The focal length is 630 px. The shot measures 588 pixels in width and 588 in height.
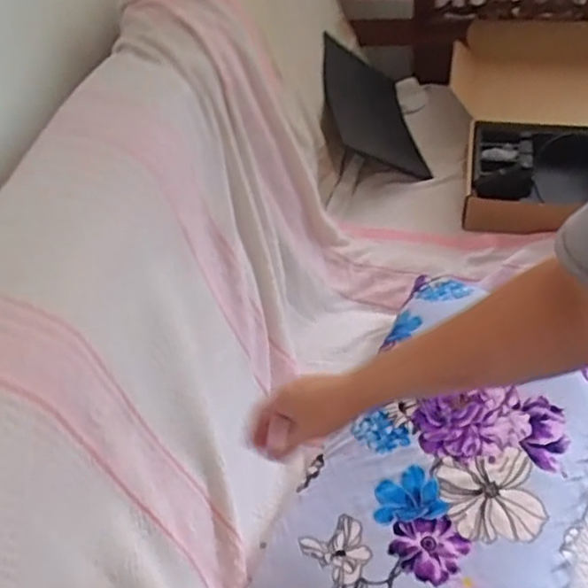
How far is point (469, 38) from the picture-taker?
143.1 centimetres

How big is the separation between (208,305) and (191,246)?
0.290 ft

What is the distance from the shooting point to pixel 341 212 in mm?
1290

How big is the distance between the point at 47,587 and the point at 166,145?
52.1cm

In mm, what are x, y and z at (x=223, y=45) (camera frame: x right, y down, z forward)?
(-109, -384, 973)

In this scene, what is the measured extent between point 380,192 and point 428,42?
51.4 cm

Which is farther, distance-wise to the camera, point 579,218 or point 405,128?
point 405,128

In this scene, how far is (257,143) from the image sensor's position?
1.031 metres

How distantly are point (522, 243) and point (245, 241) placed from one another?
564 millimetres

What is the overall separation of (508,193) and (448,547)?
2.340 feet

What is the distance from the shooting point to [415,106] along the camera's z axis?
1.546 meters

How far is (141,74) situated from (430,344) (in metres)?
0.546

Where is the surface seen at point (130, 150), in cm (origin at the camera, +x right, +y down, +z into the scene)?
(-19.8, -17.3, 76.1)

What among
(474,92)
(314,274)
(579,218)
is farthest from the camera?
(474,92)

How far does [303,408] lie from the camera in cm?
56.2

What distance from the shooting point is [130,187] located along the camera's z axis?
750mm

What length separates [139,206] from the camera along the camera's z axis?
0.757 m

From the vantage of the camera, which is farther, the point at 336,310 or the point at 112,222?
the point at 336,310

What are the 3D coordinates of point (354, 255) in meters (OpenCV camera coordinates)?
(0.117, -0.075, 1.217)

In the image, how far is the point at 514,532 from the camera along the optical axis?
78.0 cm

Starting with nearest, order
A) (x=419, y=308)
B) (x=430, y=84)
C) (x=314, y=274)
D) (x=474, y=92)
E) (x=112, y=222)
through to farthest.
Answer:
(x=112, y=222)
(x=419, y=308)
(x=314, y=274)
(x=474, y=92)
(x=430, y=84)

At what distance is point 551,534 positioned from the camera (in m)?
0.784

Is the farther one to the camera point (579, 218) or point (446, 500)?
point (446, 500)
